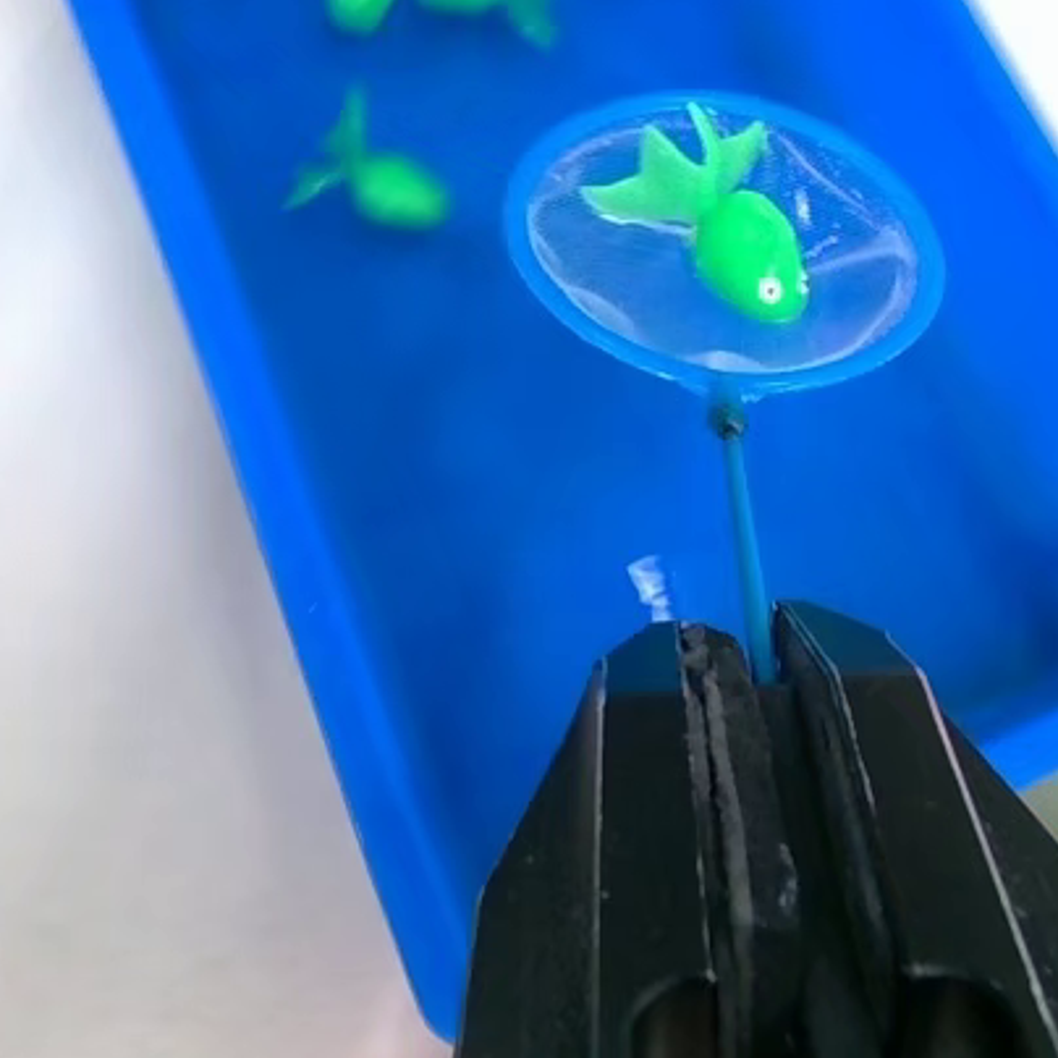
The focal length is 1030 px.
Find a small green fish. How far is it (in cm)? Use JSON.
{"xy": [399, 192], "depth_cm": 23.9}
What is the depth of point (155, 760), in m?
0.214
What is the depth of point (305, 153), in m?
0.247
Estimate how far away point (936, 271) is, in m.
0.185
